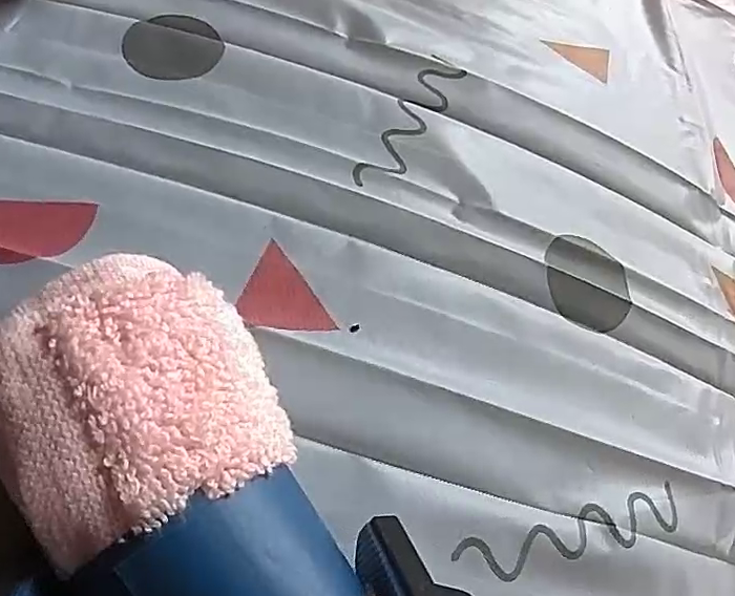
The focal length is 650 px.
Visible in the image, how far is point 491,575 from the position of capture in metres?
0.13

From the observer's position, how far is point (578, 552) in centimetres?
14.1

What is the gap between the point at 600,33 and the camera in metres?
0.25

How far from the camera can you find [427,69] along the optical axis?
20.2cm

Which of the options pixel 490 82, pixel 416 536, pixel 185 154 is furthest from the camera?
pixel 490 82

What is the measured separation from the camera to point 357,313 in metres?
0.15

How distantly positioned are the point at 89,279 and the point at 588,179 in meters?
0.16

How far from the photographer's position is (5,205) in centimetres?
13.6

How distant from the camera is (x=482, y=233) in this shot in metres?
0.17

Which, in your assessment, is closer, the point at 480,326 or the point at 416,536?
the point at 416,536

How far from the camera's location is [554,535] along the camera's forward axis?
14.1 cm

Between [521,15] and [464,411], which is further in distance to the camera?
[521,15]

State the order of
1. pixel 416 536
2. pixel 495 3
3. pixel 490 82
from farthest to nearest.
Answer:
pixel 495 3 > pixel 490 82 > pixel 416 536

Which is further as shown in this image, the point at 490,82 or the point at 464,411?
the point at 490,82

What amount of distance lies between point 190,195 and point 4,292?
5.1 centimetres

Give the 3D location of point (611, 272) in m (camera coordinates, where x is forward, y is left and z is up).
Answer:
(0.185, -0.074, 0.009)

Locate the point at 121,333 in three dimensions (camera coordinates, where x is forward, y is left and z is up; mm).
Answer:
(96, 38, -5)

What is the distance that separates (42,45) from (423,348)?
13.8 cm

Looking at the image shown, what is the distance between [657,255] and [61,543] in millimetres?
187

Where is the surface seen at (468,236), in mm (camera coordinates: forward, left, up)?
(173, -28, 17)

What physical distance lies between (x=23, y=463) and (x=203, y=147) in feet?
0.33

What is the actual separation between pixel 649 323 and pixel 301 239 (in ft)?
0.35

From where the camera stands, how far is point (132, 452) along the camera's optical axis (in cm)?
8.7
